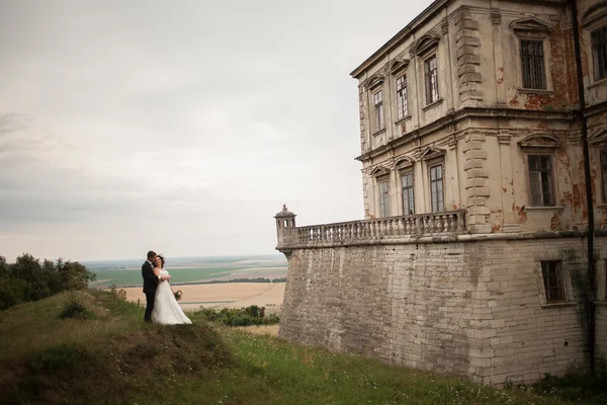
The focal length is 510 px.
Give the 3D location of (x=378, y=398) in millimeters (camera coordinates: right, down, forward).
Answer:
(1877, 4875, 12812)

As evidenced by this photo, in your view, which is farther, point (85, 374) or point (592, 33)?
point (592, 33)

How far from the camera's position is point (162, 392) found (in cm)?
1073

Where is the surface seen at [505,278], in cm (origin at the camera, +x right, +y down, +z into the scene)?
(660, 250, 1681)

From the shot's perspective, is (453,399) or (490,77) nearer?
(453,399)

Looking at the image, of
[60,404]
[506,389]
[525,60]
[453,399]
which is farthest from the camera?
[525,60]

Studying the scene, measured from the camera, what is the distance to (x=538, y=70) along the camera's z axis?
1900cm

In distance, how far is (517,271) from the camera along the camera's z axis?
56.0ft

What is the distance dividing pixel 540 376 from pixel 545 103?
9.50 m

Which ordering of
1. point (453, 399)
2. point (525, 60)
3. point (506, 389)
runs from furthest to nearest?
point (525, 60)
point (506, 389)
point (453, 399)

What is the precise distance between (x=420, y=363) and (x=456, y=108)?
918 cm

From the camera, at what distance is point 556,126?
1872 centimetres

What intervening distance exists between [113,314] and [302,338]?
1205 cm

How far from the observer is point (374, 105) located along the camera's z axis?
25.8 m

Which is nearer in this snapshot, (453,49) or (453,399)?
(453,399)

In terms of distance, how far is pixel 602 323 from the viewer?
17.2 m

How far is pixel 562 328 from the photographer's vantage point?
17.4 meters

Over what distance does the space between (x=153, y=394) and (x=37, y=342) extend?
8.38 ft

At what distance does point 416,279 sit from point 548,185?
5.85 metres

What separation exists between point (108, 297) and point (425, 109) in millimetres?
16193

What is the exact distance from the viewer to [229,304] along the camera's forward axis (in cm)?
6894

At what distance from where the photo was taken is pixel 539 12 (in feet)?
62.4

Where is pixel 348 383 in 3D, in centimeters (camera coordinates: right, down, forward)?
(122, 490, 1397)
